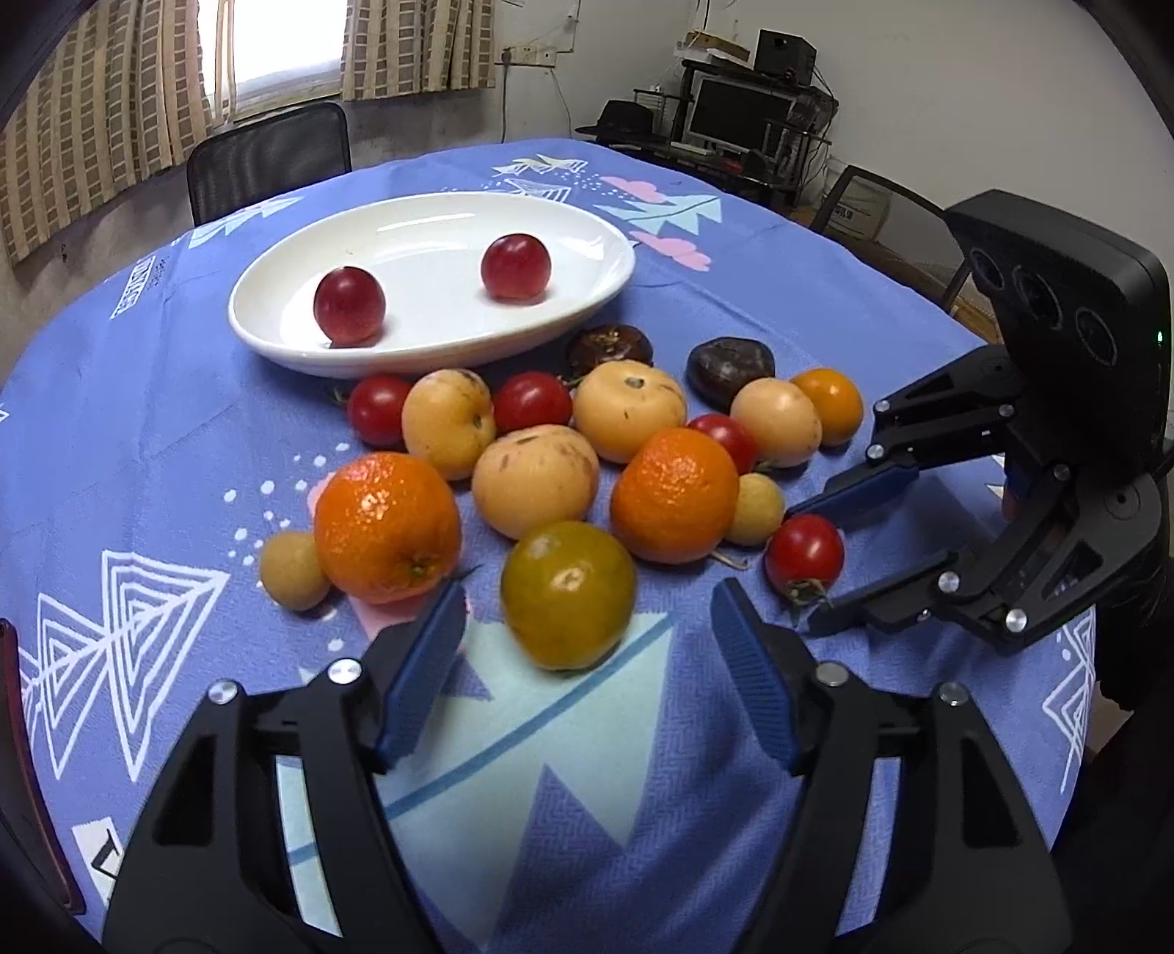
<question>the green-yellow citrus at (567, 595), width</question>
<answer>Roughly 3.6 cm.</answer>
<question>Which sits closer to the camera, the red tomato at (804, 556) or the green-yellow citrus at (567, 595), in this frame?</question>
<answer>The green-yellow citrus.</answer>
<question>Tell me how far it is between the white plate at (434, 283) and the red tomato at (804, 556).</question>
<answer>It's about 25.7 cm.</answer>
